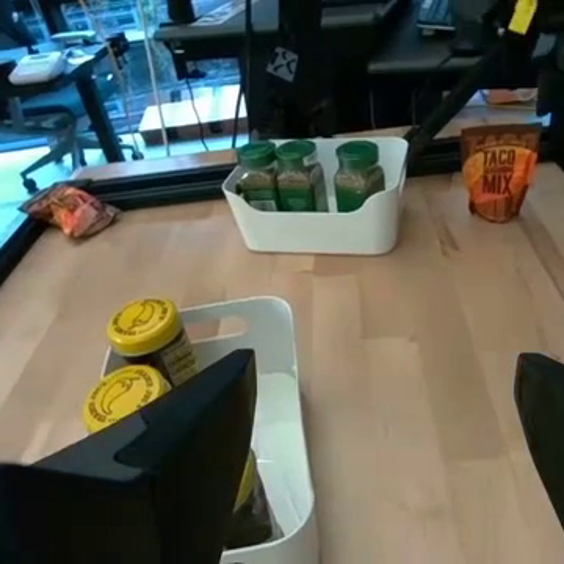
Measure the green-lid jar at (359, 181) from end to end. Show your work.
Real span ≈ 6.8 cm
Endpoints: (359, 141), (359, 207)
Span in the image = 207 - 141 = 66 px
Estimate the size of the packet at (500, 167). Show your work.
Real span ≈ 10.8 cm
Endpoints: (500, 126), (500, 221)
Span in the image = 221 - 126 = 95 px
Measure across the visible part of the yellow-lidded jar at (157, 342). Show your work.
Real span ≈ 4.4 cm
Endpoints: (121, 356), (185, 332)
Span in the image = √((185 - 121)² + (356 - 332)²) = 68 px
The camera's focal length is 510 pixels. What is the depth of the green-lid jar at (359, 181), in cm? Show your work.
Depth = focal length · real span / span in the image = 510 · 6.8 / 66 = 52.5 cm
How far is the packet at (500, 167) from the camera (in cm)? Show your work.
Depth = focal length · real span / span in the image = 510 · 10.8 / 95 = 58.0 cm
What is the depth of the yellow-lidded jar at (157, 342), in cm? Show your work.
Depth = focal length · real span / span in the image = 510 · 4.4 / 68 = 33.0 cm
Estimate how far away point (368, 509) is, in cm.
33.9
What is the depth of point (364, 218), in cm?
52.4
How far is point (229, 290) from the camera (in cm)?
54.7
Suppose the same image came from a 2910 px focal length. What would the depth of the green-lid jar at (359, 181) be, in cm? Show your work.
Depth = focal length · real span / span in the image = 2910 · 6.8 / 66 = 299.8 cm
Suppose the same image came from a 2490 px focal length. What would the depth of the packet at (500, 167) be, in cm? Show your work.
Depth = focal length · real span / span in the image = 2490 · 10.8 / 95 = 283.1 cm
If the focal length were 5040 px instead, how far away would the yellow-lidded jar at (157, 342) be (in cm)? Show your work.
Depth = focal length · real span / span in the image = 5040 · 4.4 / 68 = 326.1 cm
